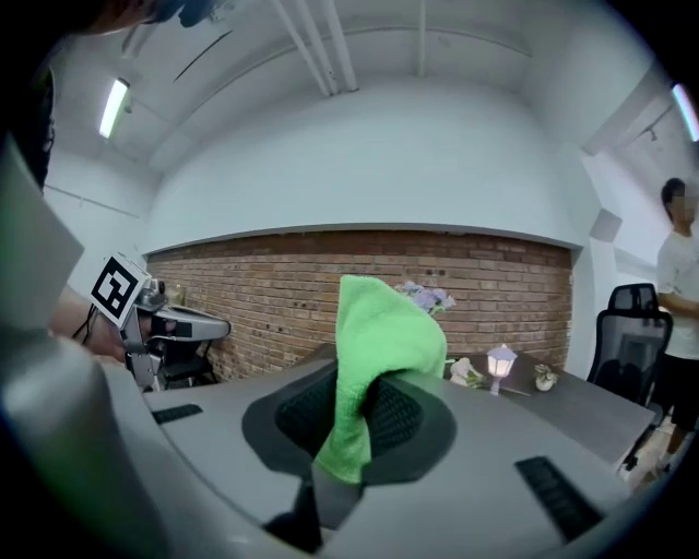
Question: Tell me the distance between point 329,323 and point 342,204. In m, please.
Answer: 0.677

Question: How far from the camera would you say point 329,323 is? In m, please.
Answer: 0.941

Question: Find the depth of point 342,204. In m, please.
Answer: 0.844

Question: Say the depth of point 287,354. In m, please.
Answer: 0.982

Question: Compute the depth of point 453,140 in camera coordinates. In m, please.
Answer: 0.733

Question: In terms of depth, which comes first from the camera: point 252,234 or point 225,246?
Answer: point 252,234

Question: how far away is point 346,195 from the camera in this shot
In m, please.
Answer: 0.844

